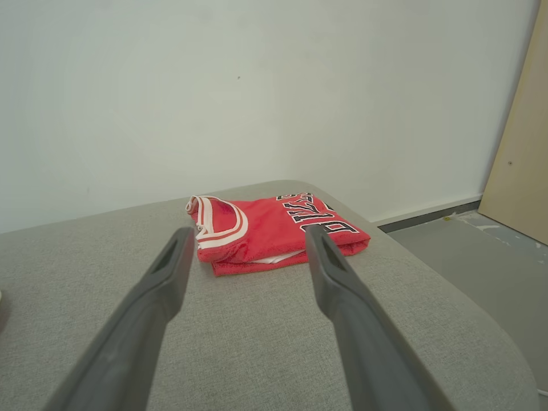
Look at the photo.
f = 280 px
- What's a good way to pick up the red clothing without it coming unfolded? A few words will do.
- Grip all the folded layers together
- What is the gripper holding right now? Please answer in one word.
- Nothing
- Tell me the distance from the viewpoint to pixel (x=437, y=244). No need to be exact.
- 88 cm, roughly.
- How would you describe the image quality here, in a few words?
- Dim and slightly soft
